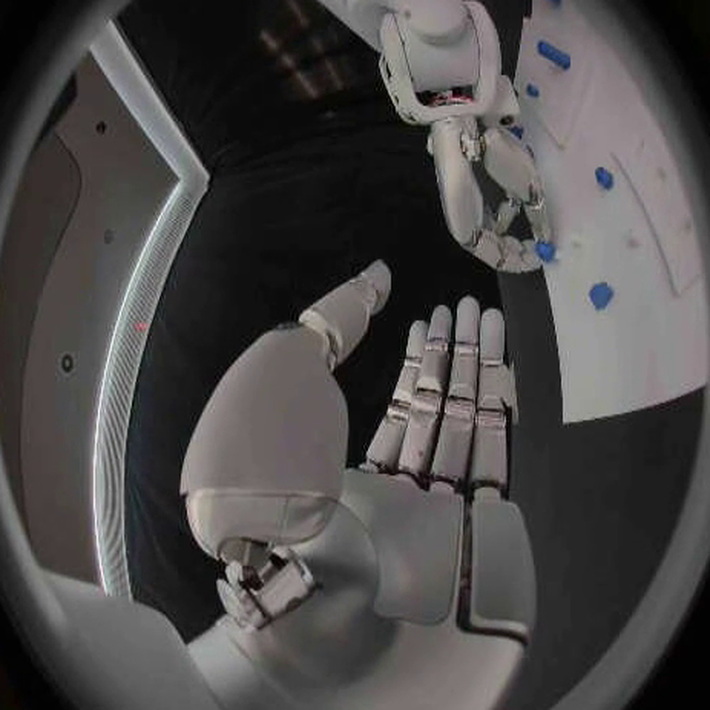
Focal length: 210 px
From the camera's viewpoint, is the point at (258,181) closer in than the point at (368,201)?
No.
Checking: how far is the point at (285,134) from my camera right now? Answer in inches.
43.3in.
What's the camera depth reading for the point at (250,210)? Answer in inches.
39.5in.
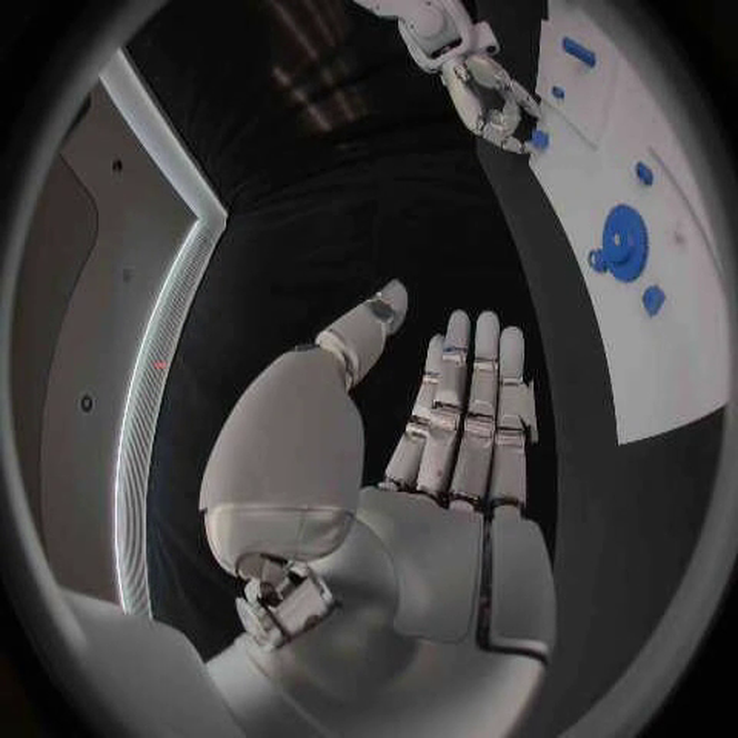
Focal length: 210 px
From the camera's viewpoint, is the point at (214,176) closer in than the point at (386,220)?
No.
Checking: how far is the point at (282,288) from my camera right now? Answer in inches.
34.7in.
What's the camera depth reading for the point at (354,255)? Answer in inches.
32.5in.
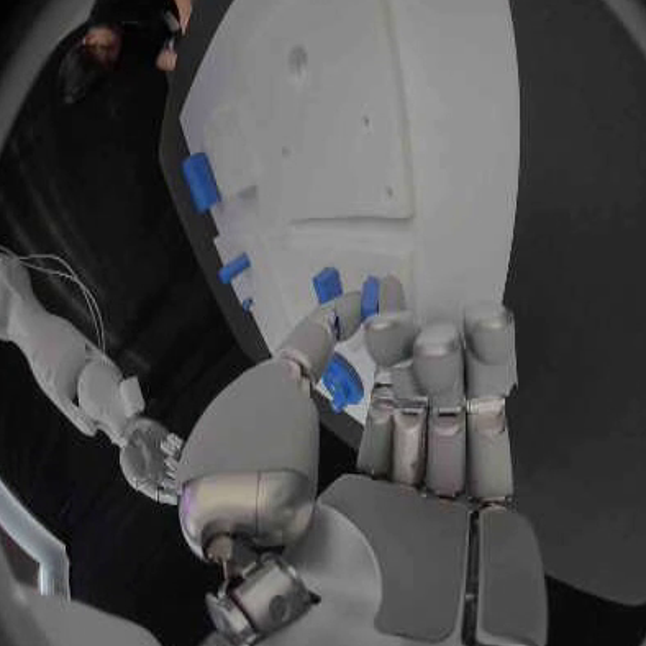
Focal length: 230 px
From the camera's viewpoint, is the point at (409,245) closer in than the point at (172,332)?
Yes.
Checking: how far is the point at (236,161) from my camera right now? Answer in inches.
7.0in.
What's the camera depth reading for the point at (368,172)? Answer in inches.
4.2in.
